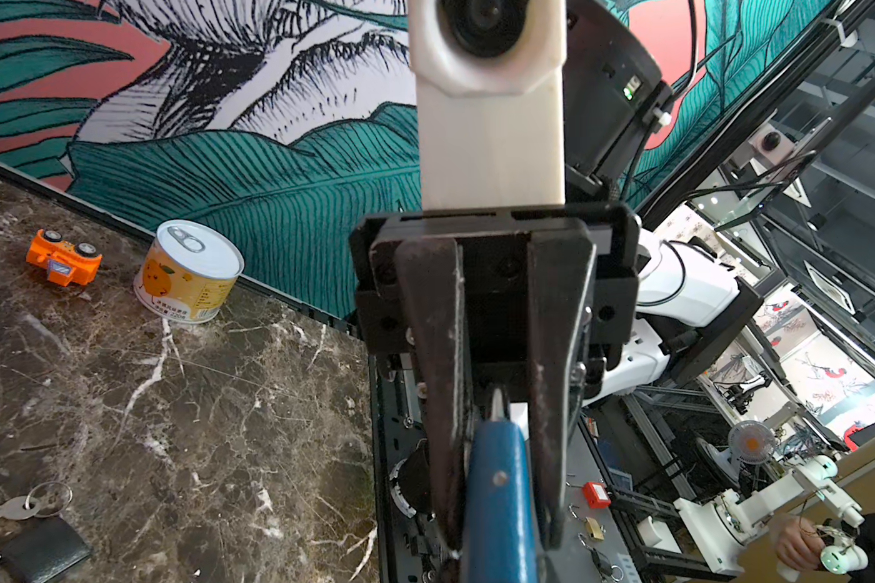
Pushing the lock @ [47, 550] from its left side in the image, would it travel toward the edge or the middle of the photo?
a. the edge
b. the middle
b.
Which side of the photo is the lock not on, right or left?
a. left
b. right
b.
From the camera's view, is it false that the key @ [14, 509] is to the right of the gripper?
a. no
b. yes
b.
If I widen the canvas only on the side where the key @ [14, 509] lies relative to the gripper, do I extend the left or right edge?
a. right
b. left
b.
